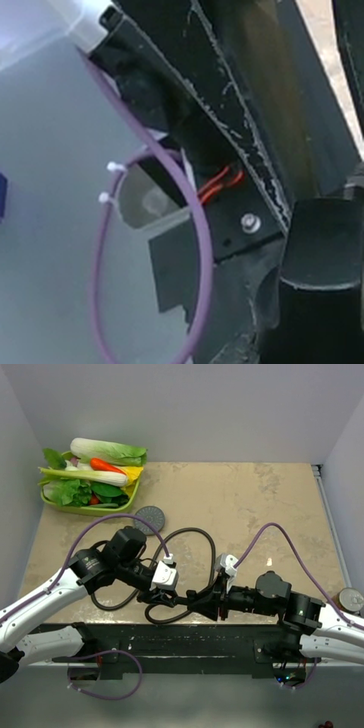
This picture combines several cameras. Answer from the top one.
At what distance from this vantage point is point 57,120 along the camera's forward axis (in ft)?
2.169

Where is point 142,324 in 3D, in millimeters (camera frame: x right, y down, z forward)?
(-26, 97, 470)

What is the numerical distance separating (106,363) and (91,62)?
7.70 inches

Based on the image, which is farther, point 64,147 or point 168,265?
point 64,147

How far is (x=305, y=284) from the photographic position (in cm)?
10.0

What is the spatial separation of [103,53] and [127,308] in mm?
174

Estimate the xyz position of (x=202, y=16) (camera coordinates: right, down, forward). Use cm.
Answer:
(0.5, -3.5, 14.9)

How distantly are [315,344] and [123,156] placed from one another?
484mm

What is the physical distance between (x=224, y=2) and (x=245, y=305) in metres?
0.300

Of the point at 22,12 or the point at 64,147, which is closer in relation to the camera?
the point at 64,147

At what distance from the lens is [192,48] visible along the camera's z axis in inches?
6.10

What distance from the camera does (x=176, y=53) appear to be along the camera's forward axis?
15.7cm

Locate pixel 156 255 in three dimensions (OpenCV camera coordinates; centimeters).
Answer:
(-1.8, 5.4, 49.9)

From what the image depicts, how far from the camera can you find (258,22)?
7.11 inches

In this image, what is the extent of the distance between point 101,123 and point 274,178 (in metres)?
0.466

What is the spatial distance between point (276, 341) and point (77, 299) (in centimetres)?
42.0

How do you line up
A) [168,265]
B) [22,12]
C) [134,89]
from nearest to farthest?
1. [134,89]
2. [168,265]
3. [22,12]

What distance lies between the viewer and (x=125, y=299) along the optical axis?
1.610ft

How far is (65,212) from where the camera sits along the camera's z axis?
580 millimetres

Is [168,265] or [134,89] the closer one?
[134,89]

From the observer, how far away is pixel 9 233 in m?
0.602

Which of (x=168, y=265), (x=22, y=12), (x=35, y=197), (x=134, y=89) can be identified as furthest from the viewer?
(x=22, y=12)

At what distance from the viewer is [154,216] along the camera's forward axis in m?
0.524
